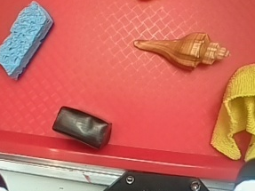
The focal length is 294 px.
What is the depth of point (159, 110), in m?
0.279
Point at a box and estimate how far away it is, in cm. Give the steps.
Position in the image: (82, 125)
Edge pixels: (57, 115), (108, 138)
Size in the image = √((108 − 57)² + (138 − 115)²) = 56 px
Real size ≈ 4.7 cm
Depth = focal length × real size / size in the image = 294 × 4.7 / 56 = 24.7 cm
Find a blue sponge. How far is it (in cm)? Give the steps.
Position in the image: (23, 38)
Edge pixels: (4, 70), (43, 8)
Size in the image = √((43 − 4)² + (70 − 8)²) = 73 px
Real size ≈ 6.8 cm
Depth = focal length × real size / size in the image = 294 × 6.8 / 73 = 27.4 cm
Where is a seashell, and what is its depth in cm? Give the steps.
Position in the image: (185, 50)
Edge pixels: (180, 38), (183, 68)
Size in the image = √((183 − 180)² + (68 − 38)²) = 30 px
Real size ≈ 2.8 cm
Depth = focal length × real size / size in the image = 294 × 2.8 / 30 = 27.4 cm
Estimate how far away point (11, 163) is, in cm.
27.9
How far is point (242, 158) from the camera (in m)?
0.266
